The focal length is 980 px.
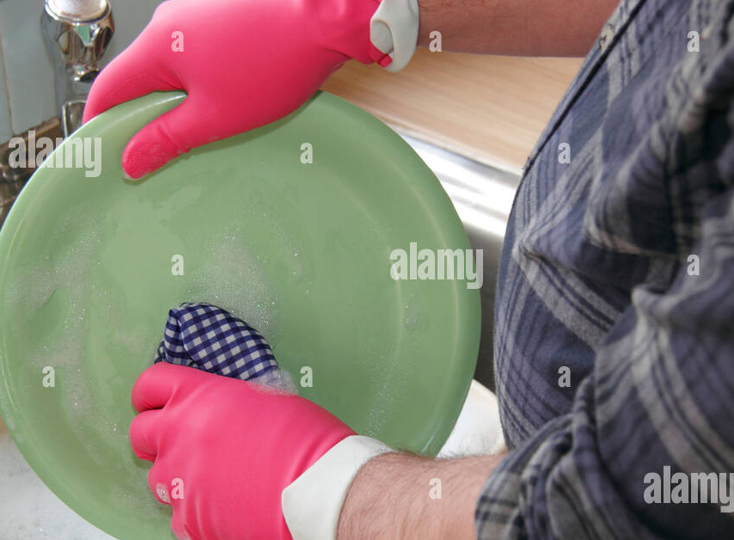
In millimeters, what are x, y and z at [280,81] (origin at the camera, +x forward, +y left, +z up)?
(710, 61, 134)

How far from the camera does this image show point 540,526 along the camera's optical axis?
0.42 m

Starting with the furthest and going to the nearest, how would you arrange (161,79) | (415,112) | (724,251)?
1. (415,112)
2. (161,79)
3. (724,251)

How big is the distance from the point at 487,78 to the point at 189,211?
2.28 ft

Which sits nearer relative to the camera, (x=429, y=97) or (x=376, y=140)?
(x=376, y=140)

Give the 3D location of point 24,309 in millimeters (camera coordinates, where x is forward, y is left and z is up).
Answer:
(678, 230, -27)

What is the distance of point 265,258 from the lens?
2.61 ft

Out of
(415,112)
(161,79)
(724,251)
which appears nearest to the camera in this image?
(724,251)

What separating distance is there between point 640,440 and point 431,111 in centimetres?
92

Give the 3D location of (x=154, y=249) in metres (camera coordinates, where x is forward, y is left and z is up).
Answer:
(0.76, 0.16, 0.02)

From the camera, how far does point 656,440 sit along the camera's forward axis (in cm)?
38

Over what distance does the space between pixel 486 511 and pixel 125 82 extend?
16.4 inches

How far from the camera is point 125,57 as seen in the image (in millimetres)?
709

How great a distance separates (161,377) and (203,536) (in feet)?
0.39

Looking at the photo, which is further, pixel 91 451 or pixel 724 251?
pixel 91 451

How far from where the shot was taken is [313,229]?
793 millimetres

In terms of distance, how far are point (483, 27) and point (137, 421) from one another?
40 cm

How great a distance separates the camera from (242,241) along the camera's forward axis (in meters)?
0.79

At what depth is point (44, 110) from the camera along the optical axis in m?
1.05

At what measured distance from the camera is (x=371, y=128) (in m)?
0.75

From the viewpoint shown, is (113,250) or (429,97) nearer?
(113,250)

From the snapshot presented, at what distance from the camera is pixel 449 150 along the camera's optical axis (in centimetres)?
111

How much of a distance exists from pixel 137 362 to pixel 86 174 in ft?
0.52
